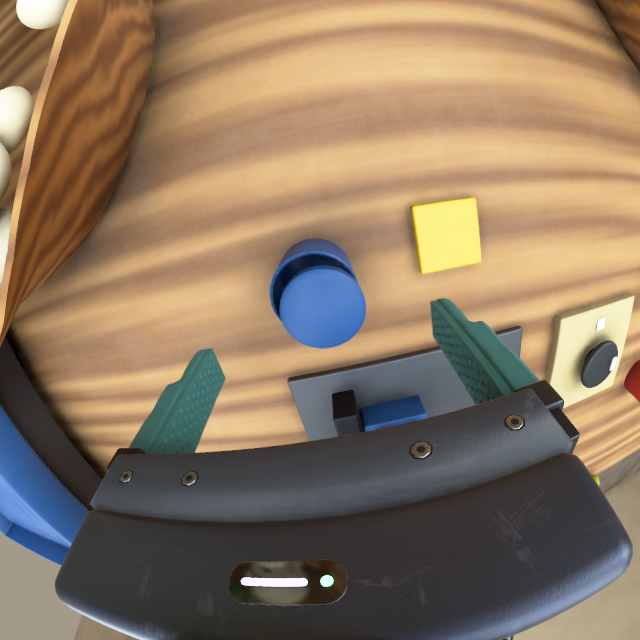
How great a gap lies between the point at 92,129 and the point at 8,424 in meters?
0.319

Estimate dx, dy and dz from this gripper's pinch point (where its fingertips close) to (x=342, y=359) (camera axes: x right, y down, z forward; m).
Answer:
(0.018, 0.022, 0.110)

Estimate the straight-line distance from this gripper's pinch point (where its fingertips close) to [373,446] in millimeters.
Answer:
95

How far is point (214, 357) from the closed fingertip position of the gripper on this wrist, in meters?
0.056

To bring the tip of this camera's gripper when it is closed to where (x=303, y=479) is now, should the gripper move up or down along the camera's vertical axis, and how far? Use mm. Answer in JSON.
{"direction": "down", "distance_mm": 20}

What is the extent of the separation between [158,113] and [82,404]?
13.14 inches

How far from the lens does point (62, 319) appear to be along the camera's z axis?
24.7cm

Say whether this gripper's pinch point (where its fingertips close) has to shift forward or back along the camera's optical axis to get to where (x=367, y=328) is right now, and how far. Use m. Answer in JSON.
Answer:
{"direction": "forward", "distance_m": 0.098}

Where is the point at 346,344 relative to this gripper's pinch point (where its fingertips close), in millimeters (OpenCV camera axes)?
(21, 9, 104)

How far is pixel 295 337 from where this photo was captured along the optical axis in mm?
192

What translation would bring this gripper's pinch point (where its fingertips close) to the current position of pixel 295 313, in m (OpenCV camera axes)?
(-0.015, -0.015, 0.032)

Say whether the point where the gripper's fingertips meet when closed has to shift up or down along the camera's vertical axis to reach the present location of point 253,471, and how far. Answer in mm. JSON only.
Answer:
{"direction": "down", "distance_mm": 21}

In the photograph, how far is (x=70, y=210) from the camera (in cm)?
13.9

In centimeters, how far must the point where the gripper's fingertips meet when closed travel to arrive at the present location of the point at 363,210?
11.0

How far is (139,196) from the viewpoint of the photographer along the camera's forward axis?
20.2 cm

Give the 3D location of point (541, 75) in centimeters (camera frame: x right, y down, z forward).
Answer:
(18.3, -20.2, 15.2)

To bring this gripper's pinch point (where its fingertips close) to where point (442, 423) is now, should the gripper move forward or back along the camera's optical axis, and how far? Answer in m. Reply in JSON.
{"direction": "back", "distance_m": 0.093}

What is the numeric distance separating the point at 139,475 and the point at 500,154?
278 mm

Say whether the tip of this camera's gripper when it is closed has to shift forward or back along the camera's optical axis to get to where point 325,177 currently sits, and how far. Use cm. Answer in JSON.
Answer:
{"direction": "forward", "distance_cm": 4.8}

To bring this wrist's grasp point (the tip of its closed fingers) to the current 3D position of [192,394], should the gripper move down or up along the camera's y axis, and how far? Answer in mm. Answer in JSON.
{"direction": "down", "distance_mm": 21}
